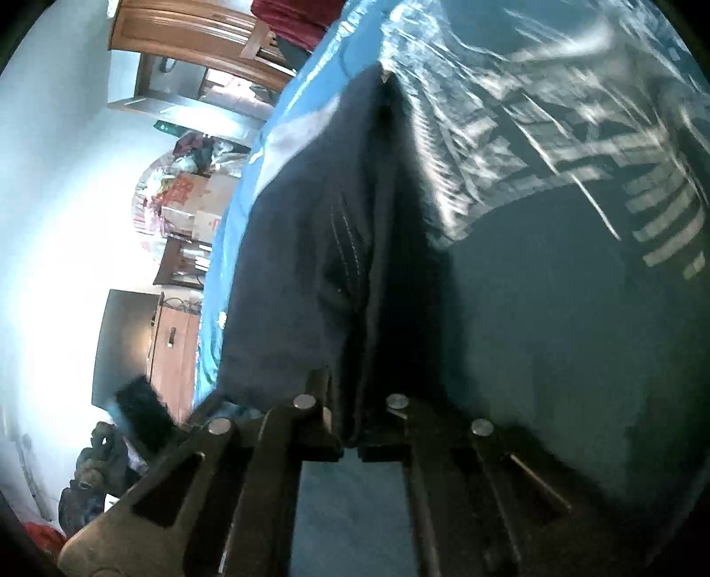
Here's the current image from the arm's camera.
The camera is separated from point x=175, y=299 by 64 inches.
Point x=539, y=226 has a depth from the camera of 3 inches.
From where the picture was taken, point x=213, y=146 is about 76 inches away.
